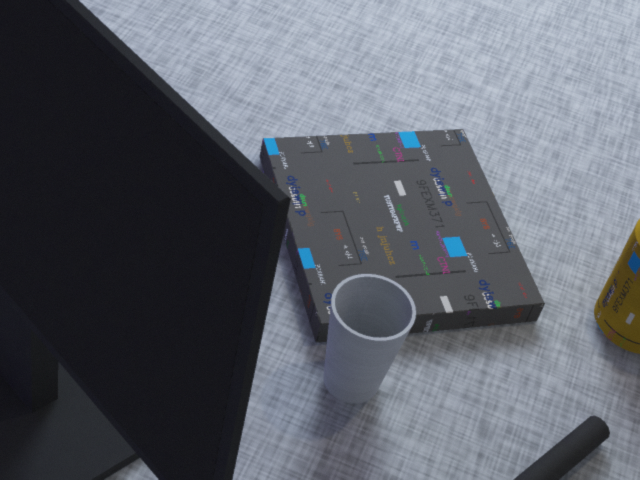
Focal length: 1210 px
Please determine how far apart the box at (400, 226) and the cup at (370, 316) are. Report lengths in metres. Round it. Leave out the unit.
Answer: 0.15
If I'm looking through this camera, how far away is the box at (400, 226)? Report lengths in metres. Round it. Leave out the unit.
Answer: 1.19
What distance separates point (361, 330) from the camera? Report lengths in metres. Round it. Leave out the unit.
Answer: 1.08
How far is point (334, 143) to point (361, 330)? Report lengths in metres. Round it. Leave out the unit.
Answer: 0.26
